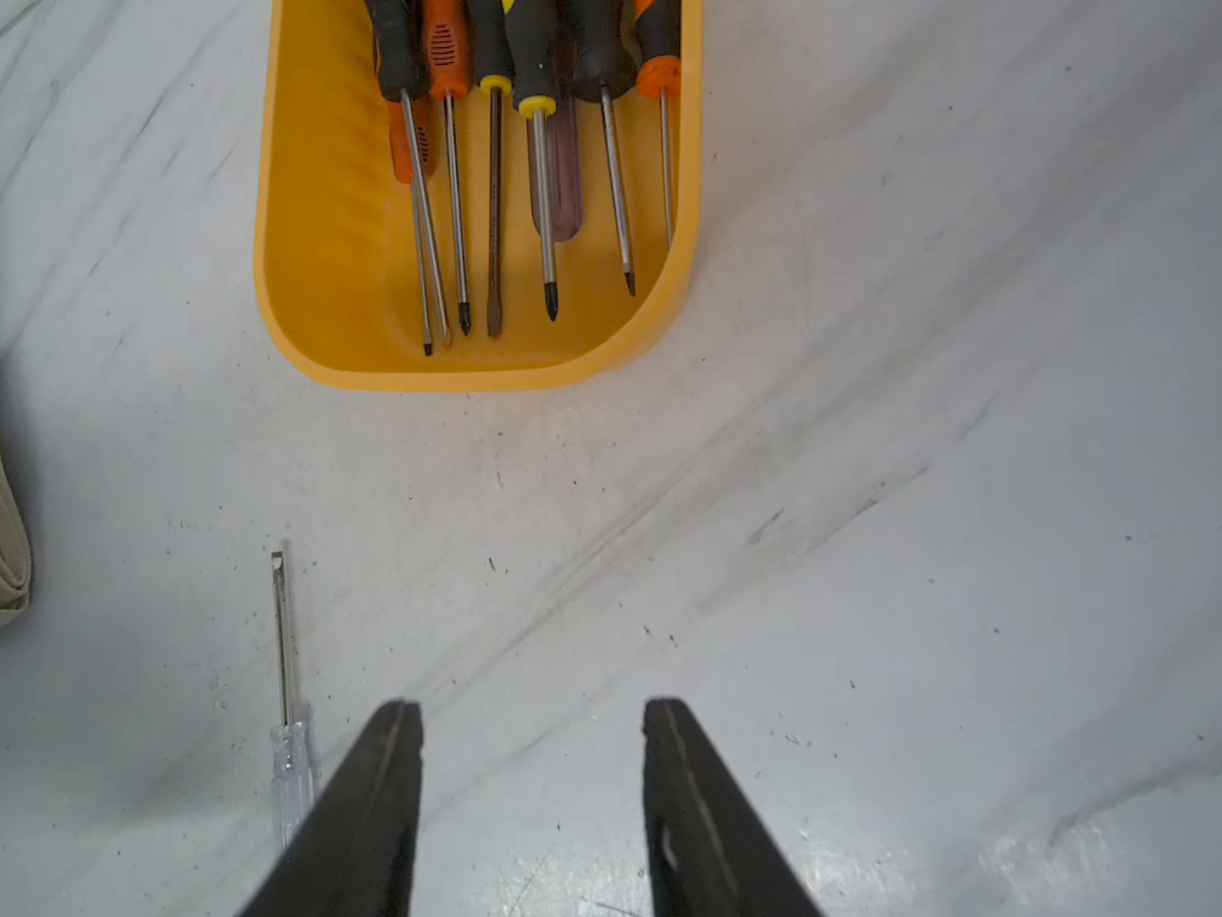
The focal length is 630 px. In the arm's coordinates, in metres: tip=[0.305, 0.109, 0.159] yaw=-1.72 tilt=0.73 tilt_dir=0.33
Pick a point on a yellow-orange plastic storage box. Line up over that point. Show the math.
Yellow-orange plastic storage box: at (332, 234)
Where the gripper would land: (690, 596)
Gap right in the picture ≈ -0.138 m
Gap up in the picture ≈ 0.133 m
Picture right, in the arm's axes = (cos(yaw), sin(yaw)) = (cos(-1.72), sin(-1.72)) = (-0.149, -0.989)
Picture up, in the arm's axes = (-sin(yaw), cos(yaw)) = (0.989, -0.149)
Move = gap right · picture right + gap up · picture up = -0.138 · (-0.149, -0.989) + 0.133 · (0.989, -0.149) = (0.152, 0.117) m
Goal = tip + move = (0.305, 0.109) + (0.152, 0.117) = (0.457, 0.226) m
Distance to move = √(0.152² + 0.117²) = 0.192 m
Lined up already (within 0.02 m)? 0.192 ≥ 0.02, so no
